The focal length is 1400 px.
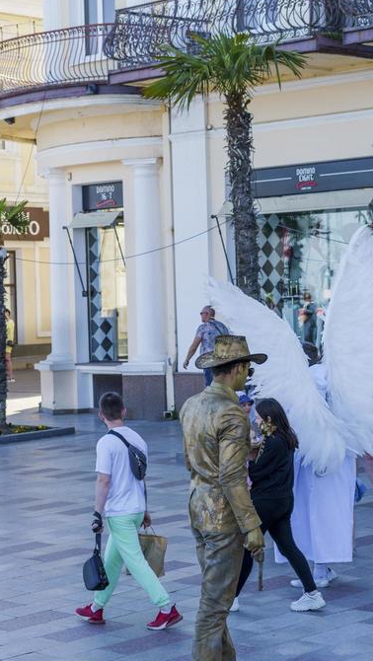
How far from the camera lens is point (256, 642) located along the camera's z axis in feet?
28.1

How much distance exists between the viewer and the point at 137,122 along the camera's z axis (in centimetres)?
2276

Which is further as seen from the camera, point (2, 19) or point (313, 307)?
point (2, 19)

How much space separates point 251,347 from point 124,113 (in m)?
14.0

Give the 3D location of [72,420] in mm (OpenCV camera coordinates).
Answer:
(-1882, 1491, 23222)

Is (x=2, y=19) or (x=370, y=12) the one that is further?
(x=2, y=19)

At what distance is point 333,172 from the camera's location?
20438 millimetres

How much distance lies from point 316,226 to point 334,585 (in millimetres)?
11490

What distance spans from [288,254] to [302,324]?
114 cm

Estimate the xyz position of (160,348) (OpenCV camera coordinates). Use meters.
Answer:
(-0.42, 0.30, 22.81)

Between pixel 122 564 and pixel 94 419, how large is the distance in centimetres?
1378

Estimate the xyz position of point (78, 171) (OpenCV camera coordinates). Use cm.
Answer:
(-184, -271, 2390)

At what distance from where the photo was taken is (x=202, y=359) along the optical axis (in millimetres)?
7226

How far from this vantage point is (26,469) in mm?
17504

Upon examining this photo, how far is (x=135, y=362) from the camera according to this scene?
901 inches

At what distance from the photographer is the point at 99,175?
23674 mm

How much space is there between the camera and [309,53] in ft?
62.3

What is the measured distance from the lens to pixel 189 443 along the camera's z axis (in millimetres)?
6871

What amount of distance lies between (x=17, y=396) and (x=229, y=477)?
74.7 ft

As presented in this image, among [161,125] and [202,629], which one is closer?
[202,629]

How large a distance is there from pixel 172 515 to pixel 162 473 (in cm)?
301

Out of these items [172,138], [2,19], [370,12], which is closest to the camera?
[370,12]

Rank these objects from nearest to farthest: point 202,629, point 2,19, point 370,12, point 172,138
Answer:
point 202,629 < point 370,12 < point 172,138 < point 2,19
